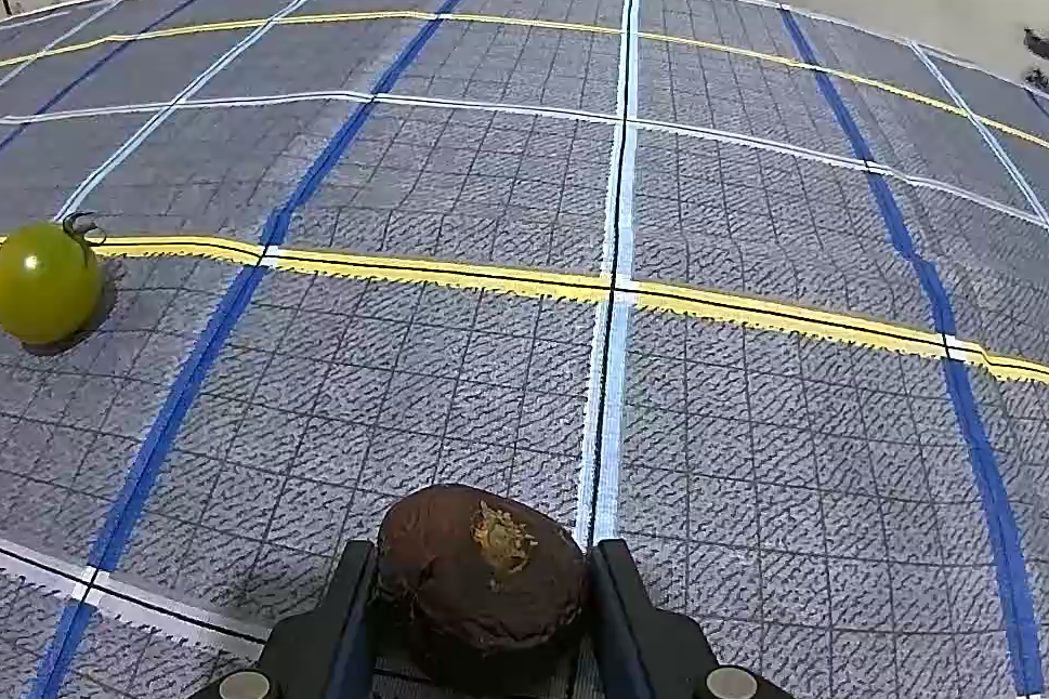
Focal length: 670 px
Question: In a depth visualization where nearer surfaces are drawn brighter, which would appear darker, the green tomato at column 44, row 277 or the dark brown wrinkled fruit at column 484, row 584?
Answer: The green tomato

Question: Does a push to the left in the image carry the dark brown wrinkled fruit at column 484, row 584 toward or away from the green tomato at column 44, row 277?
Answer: Toward

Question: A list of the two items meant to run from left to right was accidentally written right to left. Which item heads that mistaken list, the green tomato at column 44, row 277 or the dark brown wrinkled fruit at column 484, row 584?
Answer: The dark brown wrinkled fruit

